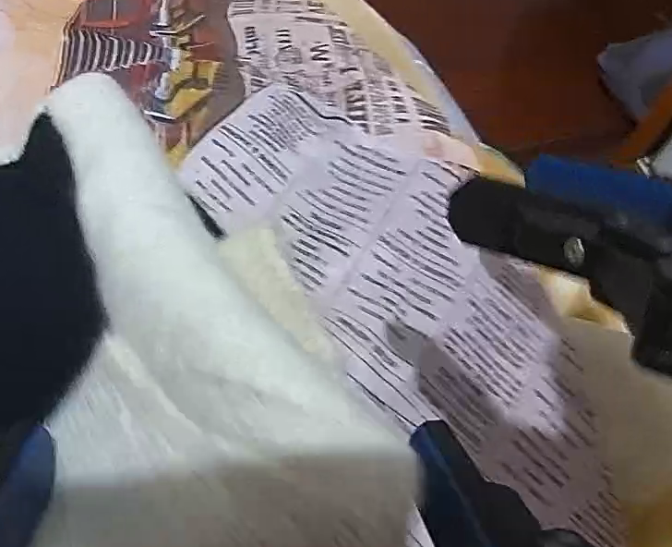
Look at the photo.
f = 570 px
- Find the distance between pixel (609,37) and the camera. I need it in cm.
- 181.5 cm, roughly.
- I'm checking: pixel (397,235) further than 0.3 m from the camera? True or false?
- False
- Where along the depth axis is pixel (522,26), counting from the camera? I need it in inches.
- Pixel (522,26) sits about 65.1 in away.
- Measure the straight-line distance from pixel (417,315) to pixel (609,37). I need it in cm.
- Roughly 207.9 cm.
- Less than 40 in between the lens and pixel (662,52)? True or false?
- False
